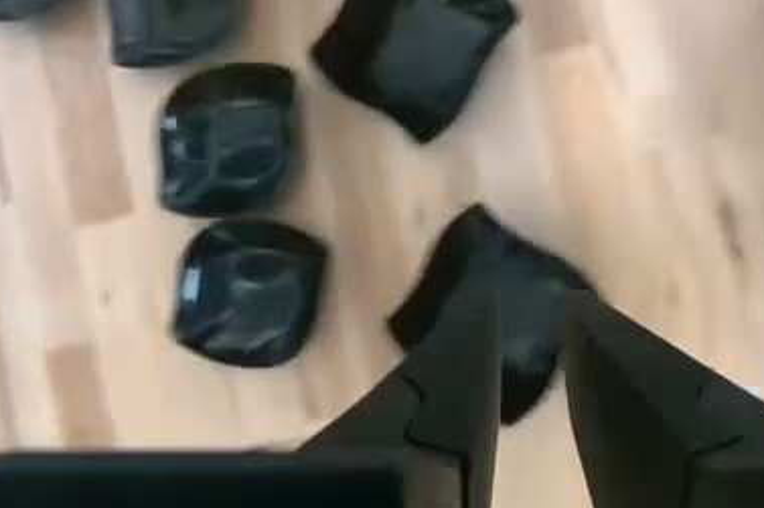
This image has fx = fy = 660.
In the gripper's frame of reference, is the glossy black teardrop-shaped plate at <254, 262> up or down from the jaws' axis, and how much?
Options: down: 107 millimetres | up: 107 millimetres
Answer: down: 107 millimetres
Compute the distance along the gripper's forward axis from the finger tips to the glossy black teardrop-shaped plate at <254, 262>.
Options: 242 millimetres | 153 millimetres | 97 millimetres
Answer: 242 millimetres
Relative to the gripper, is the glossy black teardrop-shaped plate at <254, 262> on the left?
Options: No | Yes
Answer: Yes
